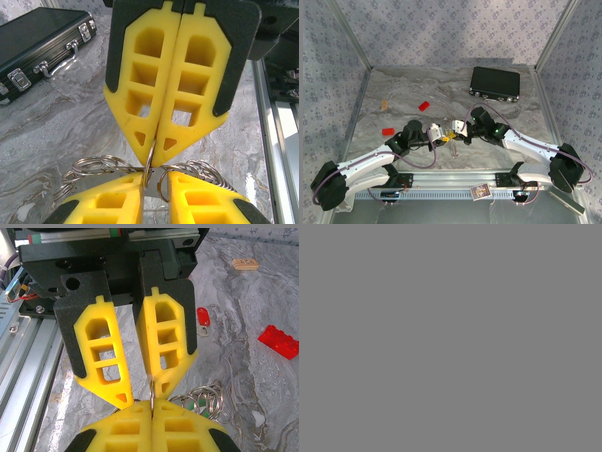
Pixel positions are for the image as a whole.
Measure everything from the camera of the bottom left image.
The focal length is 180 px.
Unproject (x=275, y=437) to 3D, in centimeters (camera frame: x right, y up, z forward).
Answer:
(17.0, -13.3, 24.6)

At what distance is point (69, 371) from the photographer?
26.4 centimetres

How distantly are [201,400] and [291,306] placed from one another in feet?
1.107

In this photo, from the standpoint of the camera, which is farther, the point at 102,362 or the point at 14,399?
the point at 14,399

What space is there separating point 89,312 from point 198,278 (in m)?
0.391

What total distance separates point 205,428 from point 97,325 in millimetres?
67

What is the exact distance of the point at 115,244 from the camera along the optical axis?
0.086 metres

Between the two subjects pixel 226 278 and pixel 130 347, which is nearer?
pixel 130 347

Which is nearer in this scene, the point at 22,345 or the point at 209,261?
the point at 22,345

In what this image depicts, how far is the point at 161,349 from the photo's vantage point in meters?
0.094

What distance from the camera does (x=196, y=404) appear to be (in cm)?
23.6

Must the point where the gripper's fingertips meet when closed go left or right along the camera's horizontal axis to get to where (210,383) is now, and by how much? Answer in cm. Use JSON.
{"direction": "right", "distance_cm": 9.2}

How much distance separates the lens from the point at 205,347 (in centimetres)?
31.7

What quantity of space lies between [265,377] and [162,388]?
0.888 feet

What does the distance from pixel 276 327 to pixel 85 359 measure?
40.2cm

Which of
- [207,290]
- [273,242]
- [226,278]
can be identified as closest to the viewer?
[207,290]

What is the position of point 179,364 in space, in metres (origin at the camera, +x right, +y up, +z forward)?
(0.016, -0.013, 0.098)

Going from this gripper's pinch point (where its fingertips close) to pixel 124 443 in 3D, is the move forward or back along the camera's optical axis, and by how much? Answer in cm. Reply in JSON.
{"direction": "back", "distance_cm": 3.4}

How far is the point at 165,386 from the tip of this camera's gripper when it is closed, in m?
0.014

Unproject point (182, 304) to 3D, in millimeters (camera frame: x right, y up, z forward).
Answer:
(17, 18, 94)

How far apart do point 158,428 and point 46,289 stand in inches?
3.60

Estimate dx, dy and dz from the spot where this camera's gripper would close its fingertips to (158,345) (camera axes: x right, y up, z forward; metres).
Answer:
(0.003, 0.033, 0.000)

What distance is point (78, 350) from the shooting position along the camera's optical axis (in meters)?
0.086

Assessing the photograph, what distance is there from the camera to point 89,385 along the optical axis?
3.52 inches

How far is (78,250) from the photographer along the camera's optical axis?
82 millimetres

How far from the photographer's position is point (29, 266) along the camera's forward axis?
3.13 inches

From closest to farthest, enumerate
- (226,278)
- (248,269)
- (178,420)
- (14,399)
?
(178,420) → (14,399) → (226,278) → (248,269)
